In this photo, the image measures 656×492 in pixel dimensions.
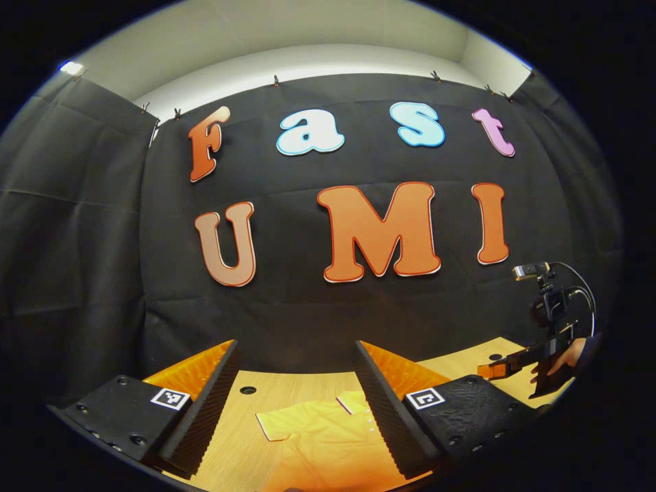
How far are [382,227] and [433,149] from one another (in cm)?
43.7

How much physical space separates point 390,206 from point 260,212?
0.443 metres

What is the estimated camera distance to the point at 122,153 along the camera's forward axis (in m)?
0.625

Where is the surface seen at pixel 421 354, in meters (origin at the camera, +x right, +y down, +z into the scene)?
(0.372, 0.457, 0.679)

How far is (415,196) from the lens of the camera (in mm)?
692

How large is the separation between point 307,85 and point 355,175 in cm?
61.1

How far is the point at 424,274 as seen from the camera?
27.02 inches

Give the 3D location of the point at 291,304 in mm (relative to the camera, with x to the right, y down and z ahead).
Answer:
(-120, 225, 706)

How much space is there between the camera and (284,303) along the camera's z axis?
27.85 inches

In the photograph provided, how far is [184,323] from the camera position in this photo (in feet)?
2.339

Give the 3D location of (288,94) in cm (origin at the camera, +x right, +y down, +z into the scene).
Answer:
(-14.8, -80.0, 77.1)

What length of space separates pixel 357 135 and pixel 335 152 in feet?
0.407

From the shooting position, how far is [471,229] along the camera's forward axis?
2.265 feet

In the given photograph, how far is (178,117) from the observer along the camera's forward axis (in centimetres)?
81.3

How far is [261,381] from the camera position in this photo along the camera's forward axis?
62.8 centimetres

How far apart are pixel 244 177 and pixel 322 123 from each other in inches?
15.50

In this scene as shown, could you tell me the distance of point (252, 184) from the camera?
2.409 ft

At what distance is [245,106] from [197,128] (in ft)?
0.890
